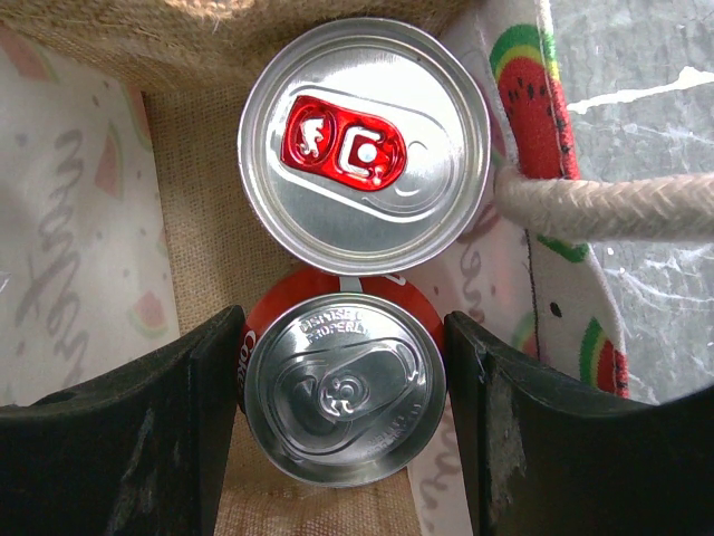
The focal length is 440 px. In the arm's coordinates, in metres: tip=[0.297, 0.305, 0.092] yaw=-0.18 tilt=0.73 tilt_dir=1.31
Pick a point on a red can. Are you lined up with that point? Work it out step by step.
Red can: pixel (346, 390)
Going straight down, the gripper lands at: (356, 314)
Gap right in the picture: about -0.005 m
Gap up in the picture: about -0.008 m
Picture right, in the arm's axes = (cos(yaw), sin(yaw)) = (cos(-0.18), sin(-0.18)) = (0.984, -0.179)
Picture up, in the arm's axes = (-sin(yaw), cos(yaw)) = (0.179, 0.984)
Move = gap right * picture right + gap up * picture up = -0.005 * (0.984, -0.179) + (-0.008) * (0.179, 0.984) = (-0.006, -0.007) m
New position = tip + move = (0.297, 0.305) + (-0.006, -0.007) = (0.291, 0.298) m
Distance to move = sqrt((-0.006)^2 + (-0.007)^2) = 0.009 m
Lined up (within 0.02 m)? 0.009 < 0.02, so yes
